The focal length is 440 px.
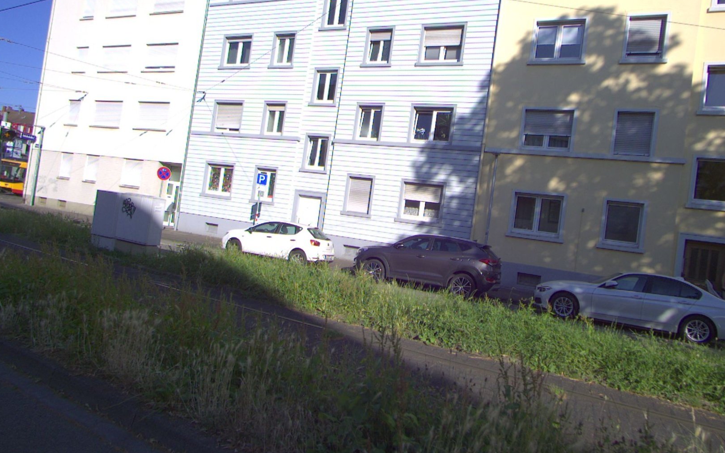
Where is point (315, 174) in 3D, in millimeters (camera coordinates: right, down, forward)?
(-2000, -2192, 19339)

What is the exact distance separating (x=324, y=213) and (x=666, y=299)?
12729mm

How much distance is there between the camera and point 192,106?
2243 centimetres

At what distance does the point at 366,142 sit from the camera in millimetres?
18215

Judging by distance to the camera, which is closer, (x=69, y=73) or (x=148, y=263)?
(x=148, y=263)

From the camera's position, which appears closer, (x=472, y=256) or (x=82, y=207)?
(x=472, y=256)

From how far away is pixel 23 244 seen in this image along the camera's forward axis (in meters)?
11.3

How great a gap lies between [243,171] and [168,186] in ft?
18.4

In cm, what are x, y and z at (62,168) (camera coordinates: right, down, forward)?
(-1745, -326, 2667)

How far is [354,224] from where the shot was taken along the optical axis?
18262 millimetres

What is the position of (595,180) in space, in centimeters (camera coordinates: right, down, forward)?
(791, -149, 1456)

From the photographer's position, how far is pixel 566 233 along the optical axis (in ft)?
48.7

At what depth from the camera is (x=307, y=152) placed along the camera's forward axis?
1975 cm

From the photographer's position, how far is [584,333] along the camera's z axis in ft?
19.7

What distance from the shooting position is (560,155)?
49.3ft

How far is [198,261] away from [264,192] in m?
8.79

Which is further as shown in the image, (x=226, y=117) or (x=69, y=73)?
(x=69, y=73)

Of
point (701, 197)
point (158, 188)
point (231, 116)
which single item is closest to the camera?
point (701, 197)

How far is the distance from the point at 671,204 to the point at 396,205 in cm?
934

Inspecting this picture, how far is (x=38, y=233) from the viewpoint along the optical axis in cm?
1196

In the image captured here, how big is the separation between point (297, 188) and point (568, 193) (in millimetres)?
11091

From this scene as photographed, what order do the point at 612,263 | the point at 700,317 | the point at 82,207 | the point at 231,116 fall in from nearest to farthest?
the point at 700,317, the point at 612,263, the point at 231,116, the point at 82,207

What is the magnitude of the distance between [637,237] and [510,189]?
434cm
